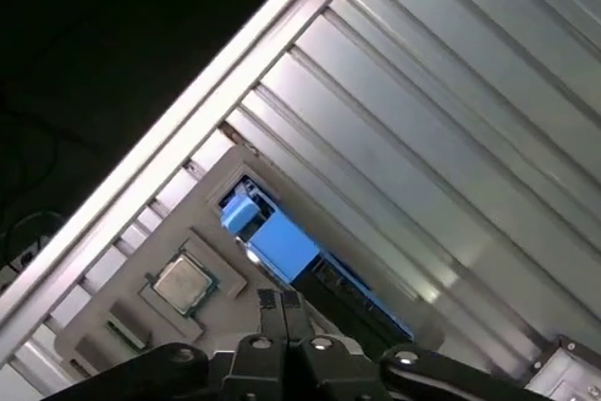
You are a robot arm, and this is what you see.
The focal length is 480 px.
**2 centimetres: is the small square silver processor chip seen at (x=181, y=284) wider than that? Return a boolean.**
True

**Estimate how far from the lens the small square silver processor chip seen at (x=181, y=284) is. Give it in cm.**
34.6 centimetres

